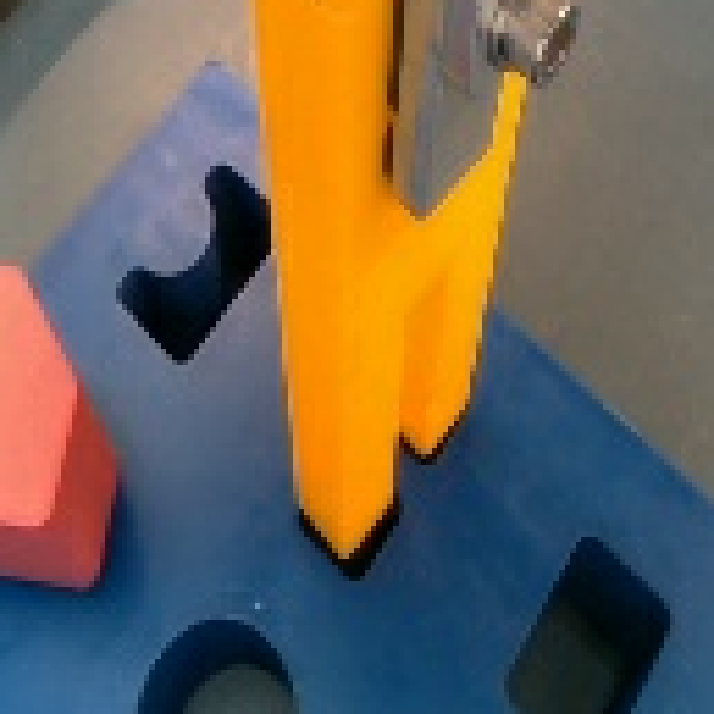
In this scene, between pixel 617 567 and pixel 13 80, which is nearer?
pixel 617 567

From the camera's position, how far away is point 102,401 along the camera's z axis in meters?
0.259

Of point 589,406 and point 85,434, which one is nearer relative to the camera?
point 85,434

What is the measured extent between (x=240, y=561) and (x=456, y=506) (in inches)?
2.42

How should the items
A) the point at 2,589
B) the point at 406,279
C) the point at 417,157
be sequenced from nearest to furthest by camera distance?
the point at 417,157
the point at 406,279
the point at 2,589

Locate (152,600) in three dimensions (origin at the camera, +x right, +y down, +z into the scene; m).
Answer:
(-0.056, 0.050, 0.239)

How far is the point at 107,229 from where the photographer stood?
0.913 ft

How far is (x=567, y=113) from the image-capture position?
353 millimetres

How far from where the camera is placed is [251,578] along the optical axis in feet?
0.793

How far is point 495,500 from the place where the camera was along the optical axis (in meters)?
0.249

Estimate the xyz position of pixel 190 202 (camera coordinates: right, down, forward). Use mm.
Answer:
(-55, -38, 282)

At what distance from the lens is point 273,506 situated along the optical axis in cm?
24.8

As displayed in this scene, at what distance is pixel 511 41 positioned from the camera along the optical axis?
0.113m

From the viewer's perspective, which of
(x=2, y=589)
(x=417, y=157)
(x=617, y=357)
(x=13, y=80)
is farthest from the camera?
(x=13, y=80)

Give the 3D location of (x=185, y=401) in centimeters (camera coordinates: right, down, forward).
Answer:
(-5.1, 1.0, 25.9)

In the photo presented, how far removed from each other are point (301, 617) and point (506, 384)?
0.078 meters

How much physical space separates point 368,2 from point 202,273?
17.3 cm

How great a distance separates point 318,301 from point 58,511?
7.8 cm

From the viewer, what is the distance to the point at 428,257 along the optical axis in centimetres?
17.8

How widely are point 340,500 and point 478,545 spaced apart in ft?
0.157

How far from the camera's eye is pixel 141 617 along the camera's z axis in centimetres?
23.8
